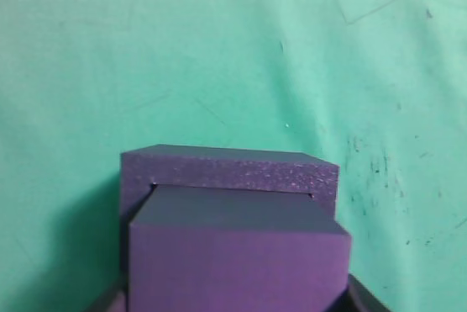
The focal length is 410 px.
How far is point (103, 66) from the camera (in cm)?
22.1
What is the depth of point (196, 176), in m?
0.15
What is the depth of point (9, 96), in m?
0.22
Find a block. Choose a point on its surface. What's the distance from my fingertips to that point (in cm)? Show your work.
Where the fingertips would meet: at (231, 273), depth: about 12.1 cm
Block: at (238, 269), depth: about 9.8 cm
Forward = object depth - fingertip depth = 9.8 - 12.1 = -2.3 cm
Right of the fingertips: about 0.2 cm
Down from the fingertips: about -0.6 cm
Straight-line distance = sqrt(forward^2 + right^2 + down^2) = sqrt((-2.3)^2 + 0.2^2 + (-0.6)^2) = 2.4 cm
